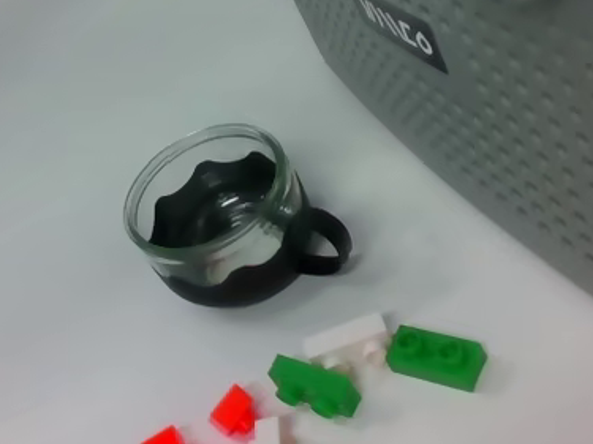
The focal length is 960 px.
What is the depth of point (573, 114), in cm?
25.9
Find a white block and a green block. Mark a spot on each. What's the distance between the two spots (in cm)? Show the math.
White block: at (361, 338), depth: about 35.8 cm
Green block: at (430, 357), depth: about 34.4 cm
Difference across the image: about 2.2 cm
Depth difference = 35.8 - 34.4 = 1.4 cm
Total distance = sqrt(difference across the image^2 + depth difference^2) = sqrt(2.2^2 + 1.4^2) = 2.6 cm
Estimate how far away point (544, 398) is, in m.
0.32
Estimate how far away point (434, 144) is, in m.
0.38
